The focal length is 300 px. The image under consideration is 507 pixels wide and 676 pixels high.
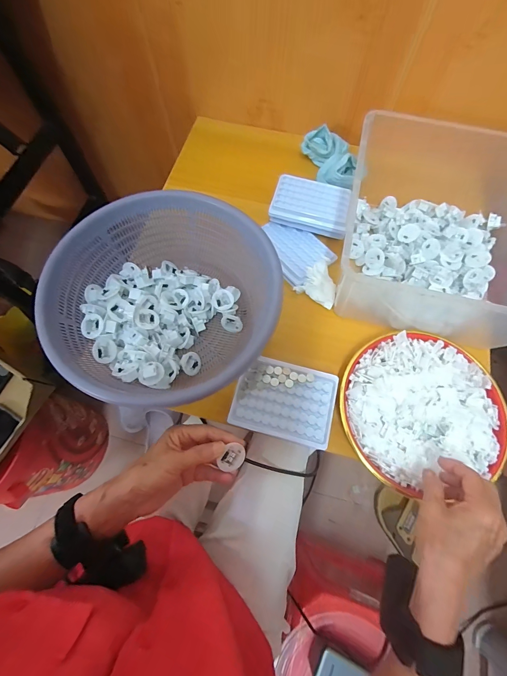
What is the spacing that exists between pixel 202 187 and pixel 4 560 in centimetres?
59.7

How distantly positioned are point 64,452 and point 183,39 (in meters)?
0.829

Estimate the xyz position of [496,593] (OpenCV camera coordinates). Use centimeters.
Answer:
(58.4, 61.3, 71.4)

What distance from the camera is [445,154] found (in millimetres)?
507

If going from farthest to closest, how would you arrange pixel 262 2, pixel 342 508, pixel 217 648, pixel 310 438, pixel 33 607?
1. pixel 342 508
2. pixel 262 2
3. pixel 310 438
4. pixel 217 648
5. pixel 33 607

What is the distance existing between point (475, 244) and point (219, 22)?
0.556m

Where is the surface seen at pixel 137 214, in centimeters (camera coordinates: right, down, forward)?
(-16.4, -17.5, 42.0)

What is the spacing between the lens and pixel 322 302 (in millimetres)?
468

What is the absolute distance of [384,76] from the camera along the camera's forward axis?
0.492 metres

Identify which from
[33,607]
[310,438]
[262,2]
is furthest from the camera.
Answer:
[262,2]

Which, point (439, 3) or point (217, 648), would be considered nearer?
point (217, 648)

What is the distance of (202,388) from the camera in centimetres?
31.9

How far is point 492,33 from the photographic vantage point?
41.4cm

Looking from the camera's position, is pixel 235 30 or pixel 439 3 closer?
pixel 439 3

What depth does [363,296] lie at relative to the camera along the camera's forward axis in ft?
1.532

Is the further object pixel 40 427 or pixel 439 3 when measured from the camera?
pixel 40 427

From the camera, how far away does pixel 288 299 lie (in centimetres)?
48.4

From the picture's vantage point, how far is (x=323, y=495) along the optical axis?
0.814m

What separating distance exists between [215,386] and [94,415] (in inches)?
26.09

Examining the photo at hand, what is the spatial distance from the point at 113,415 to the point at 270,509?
24.61 inches

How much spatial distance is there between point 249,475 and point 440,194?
0.590 m

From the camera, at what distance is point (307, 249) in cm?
49.6

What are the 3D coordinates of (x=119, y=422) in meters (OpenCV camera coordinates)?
(-0.389, 0.245, 0.862)
